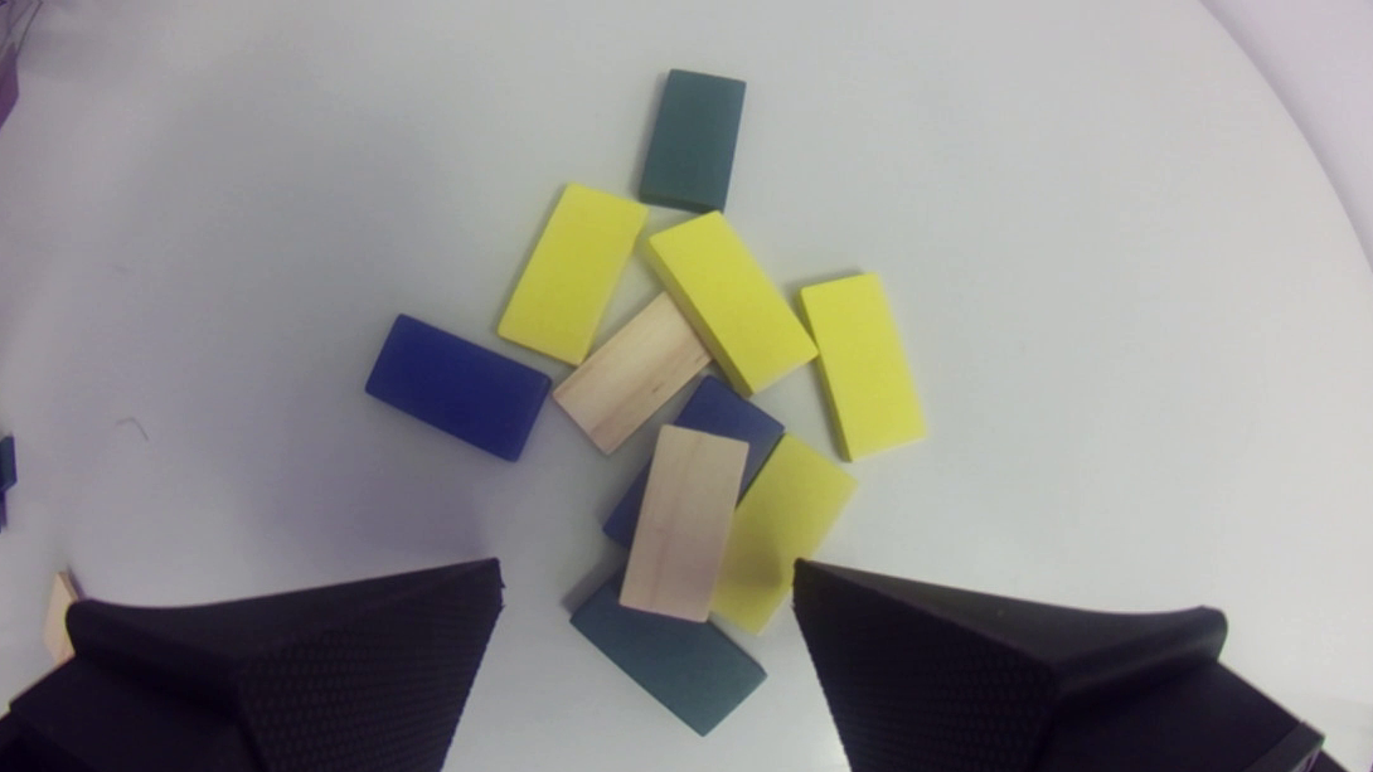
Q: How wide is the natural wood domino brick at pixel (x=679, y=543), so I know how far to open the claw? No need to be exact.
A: approximately 2 centimeters
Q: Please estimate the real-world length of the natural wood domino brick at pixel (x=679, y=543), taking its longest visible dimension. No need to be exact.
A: approximately 4 centimeters
